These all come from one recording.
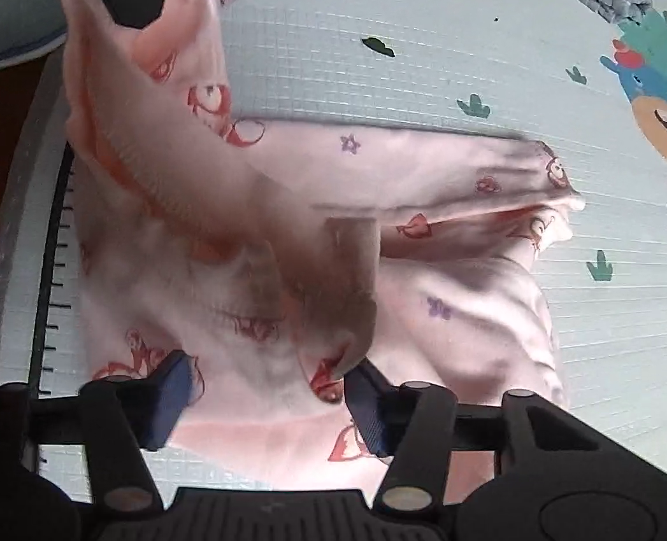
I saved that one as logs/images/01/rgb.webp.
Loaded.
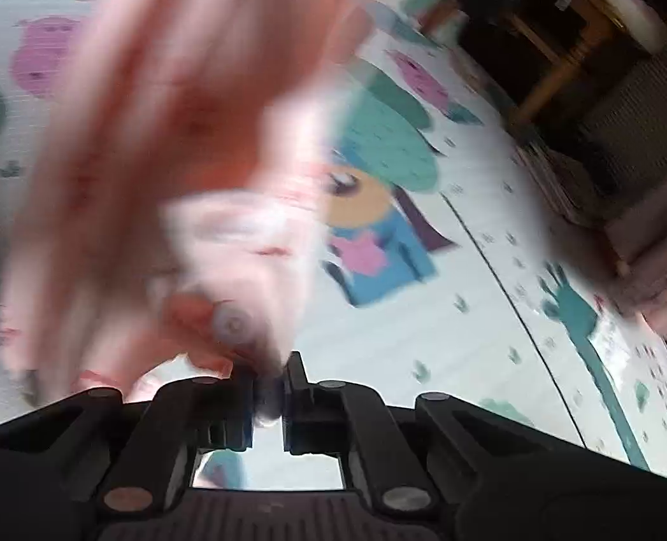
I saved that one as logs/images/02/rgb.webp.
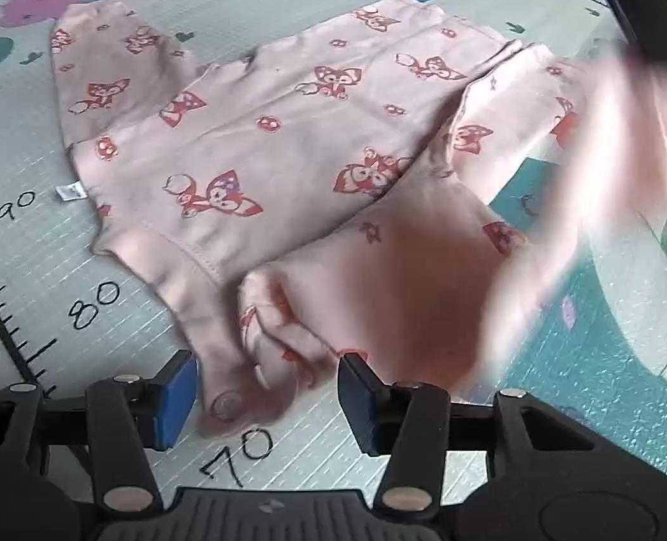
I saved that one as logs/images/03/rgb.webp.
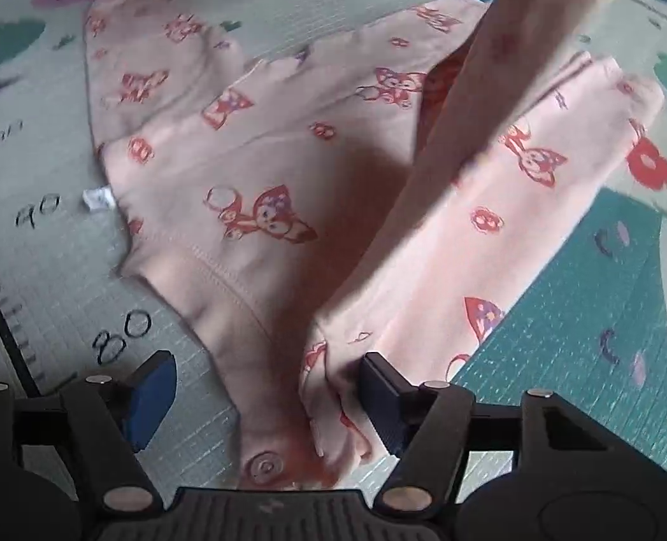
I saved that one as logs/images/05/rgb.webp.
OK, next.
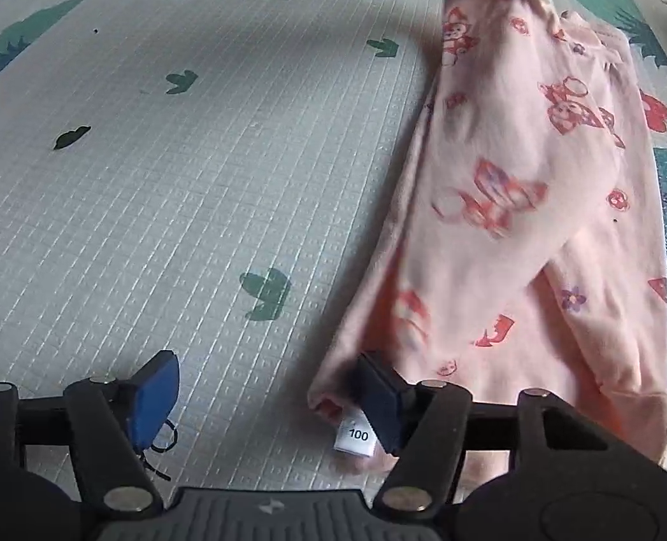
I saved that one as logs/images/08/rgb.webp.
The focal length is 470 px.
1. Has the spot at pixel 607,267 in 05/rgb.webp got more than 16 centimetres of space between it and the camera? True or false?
true
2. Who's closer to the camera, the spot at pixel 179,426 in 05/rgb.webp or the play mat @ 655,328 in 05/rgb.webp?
the spot at pixel 179,426 in 05/rgb.webp
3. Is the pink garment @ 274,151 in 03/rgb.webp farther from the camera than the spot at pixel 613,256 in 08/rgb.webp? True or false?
true
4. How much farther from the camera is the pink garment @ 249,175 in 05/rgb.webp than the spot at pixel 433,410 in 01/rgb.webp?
14.6 centimetres
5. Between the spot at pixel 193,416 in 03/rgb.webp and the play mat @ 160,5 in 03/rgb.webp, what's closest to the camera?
the spot at pixel 193,416 in 03/rgb.webp
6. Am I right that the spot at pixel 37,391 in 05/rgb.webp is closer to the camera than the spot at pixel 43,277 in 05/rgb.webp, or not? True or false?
true
